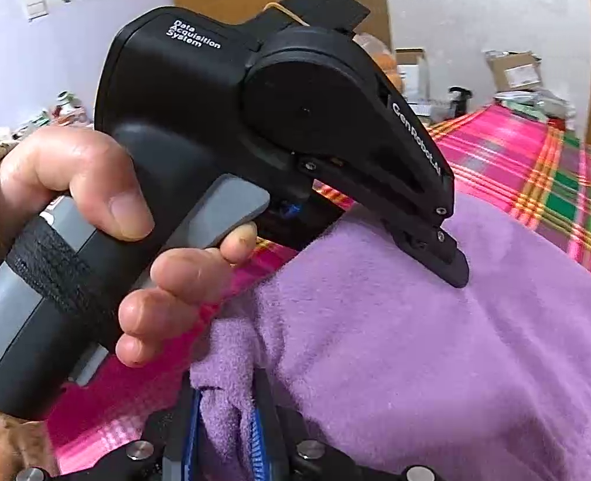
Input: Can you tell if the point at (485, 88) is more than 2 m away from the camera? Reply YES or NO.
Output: NO
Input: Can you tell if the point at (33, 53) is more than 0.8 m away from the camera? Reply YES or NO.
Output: YES
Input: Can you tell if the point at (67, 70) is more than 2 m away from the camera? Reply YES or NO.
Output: NO
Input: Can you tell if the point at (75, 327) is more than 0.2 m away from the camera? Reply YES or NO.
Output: NO
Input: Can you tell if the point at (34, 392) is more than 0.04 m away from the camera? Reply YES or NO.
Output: YES
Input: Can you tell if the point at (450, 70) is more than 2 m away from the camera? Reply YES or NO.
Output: NO
